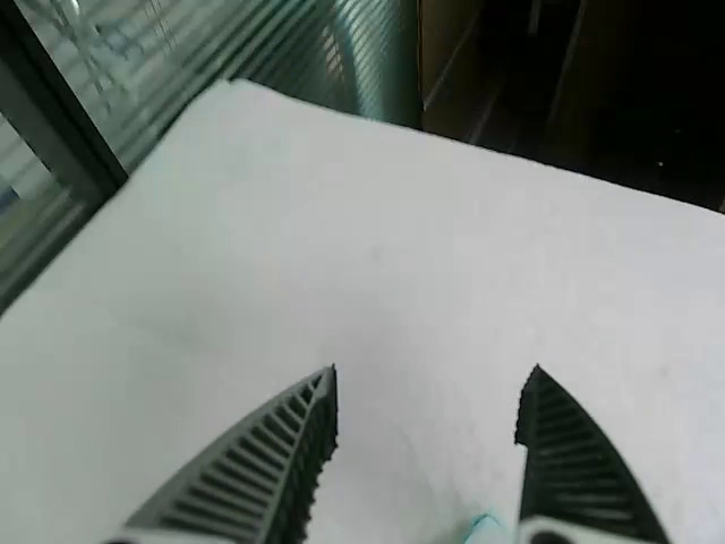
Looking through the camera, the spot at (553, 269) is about 449 mm away.
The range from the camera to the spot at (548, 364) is 403 mm.
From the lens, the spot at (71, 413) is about 416 mm away.
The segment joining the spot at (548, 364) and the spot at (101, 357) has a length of 372 mm.
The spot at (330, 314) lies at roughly 442 mm from the camera.
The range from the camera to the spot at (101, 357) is 441 mm.
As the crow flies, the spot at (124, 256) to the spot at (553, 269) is 401 mm.
